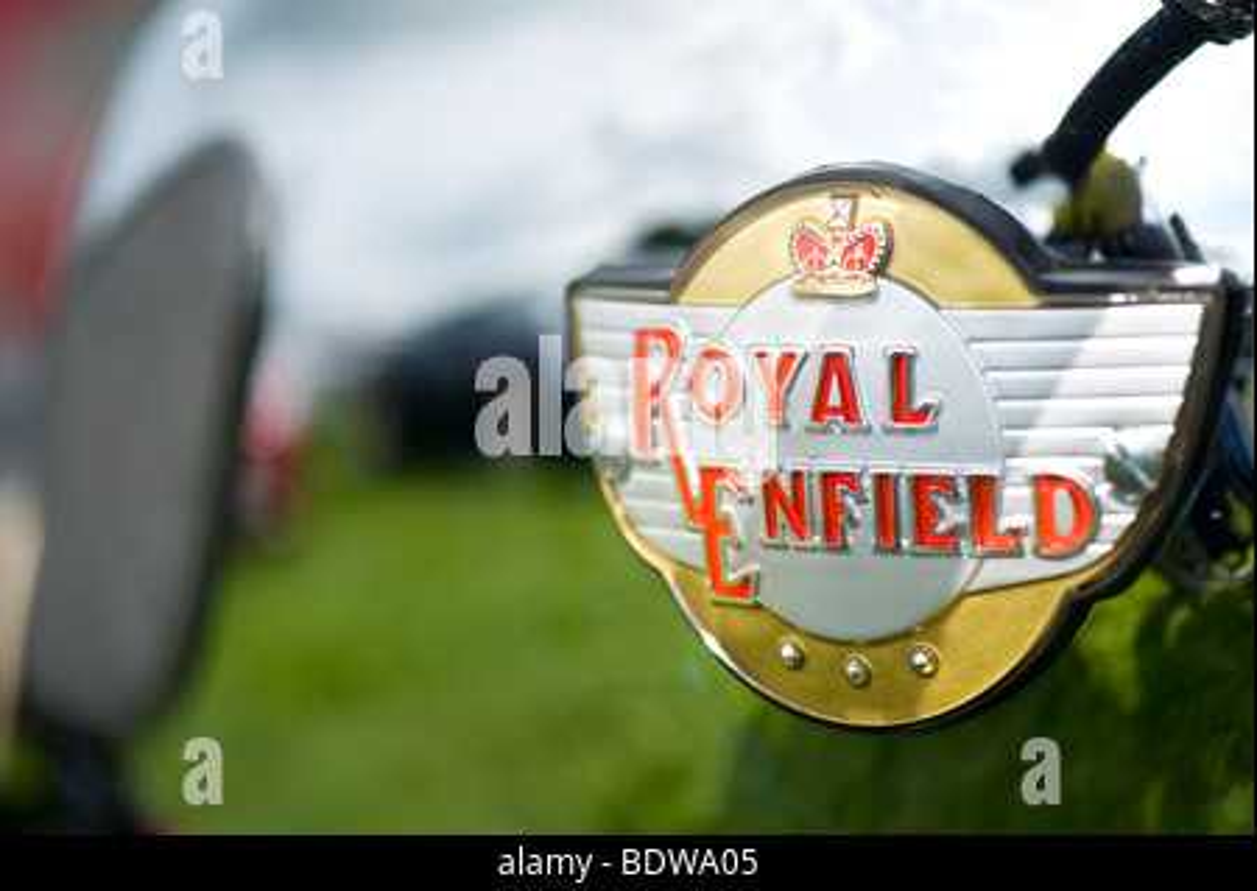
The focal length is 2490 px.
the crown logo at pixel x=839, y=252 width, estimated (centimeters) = 1.9
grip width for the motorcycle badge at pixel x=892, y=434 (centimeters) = 12.0
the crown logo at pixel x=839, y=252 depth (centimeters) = 48.3
